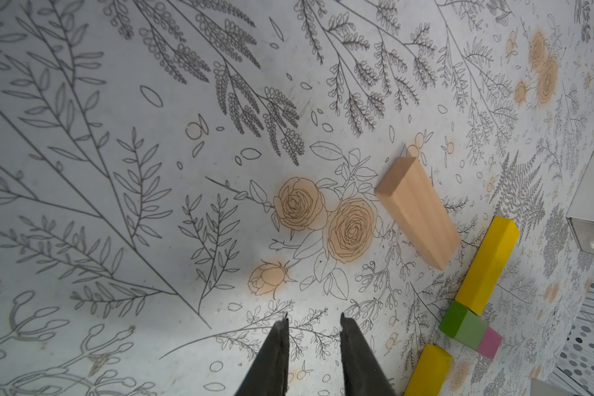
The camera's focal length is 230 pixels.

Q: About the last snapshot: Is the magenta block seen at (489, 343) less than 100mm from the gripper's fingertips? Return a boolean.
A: false
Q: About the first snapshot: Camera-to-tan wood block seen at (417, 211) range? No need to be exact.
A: The tan wood block seen at (417, 211) sits about 146mm away.
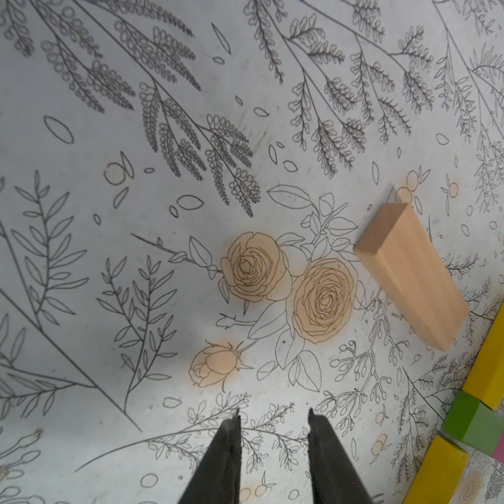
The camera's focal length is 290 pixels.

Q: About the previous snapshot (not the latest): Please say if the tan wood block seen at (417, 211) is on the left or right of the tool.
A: Should be right.
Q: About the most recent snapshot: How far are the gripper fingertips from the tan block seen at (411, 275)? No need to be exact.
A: Roughly 98mm.
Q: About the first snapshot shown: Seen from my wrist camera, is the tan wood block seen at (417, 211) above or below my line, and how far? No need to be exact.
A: Moving 16mm up aligns it.
